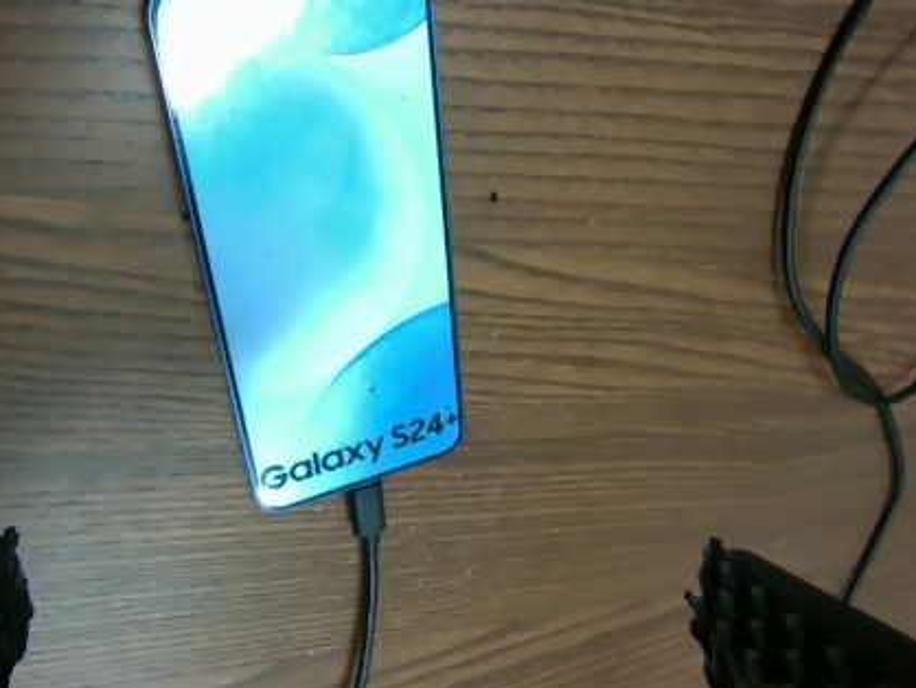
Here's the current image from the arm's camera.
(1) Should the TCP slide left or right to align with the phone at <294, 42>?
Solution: left
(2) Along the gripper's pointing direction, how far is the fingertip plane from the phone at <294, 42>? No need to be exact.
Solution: 0.13 metres
